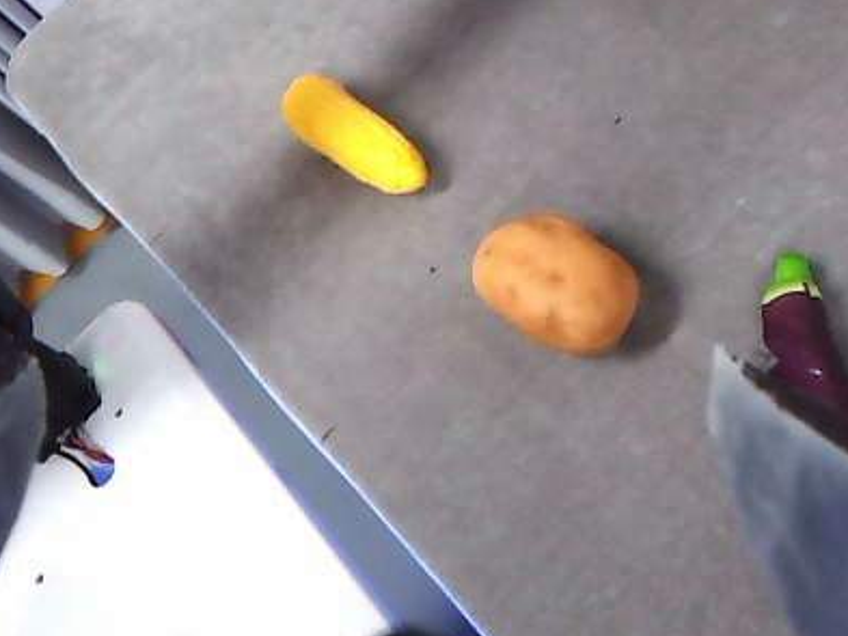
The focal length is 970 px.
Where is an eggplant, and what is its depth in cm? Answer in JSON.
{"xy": [803, 337], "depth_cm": 43.5}
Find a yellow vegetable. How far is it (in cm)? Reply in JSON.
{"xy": [354, 132], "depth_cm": 61.1}
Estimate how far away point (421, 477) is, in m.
0.510
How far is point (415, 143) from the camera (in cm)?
63.1
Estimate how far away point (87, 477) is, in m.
0.605
